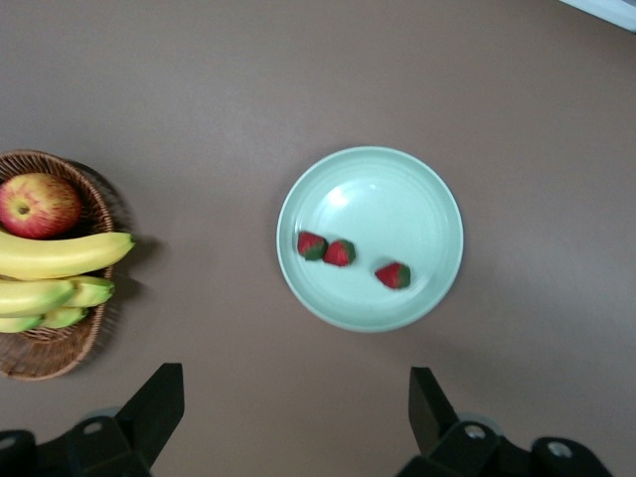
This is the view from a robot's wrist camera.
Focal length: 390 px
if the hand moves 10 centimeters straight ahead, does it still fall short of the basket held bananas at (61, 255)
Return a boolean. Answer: True
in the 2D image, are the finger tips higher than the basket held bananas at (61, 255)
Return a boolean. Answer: False.
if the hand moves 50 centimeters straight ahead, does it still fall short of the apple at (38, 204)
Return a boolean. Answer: False
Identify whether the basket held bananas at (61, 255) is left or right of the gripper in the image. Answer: Left.
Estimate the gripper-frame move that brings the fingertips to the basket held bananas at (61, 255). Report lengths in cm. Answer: 25.9 centimeters to the left, 2.8 centimeters up, 23.4 centimeters forward.
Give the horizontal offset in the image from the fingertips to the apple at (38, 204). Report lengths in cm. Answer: 28.4 centimeters to the left.
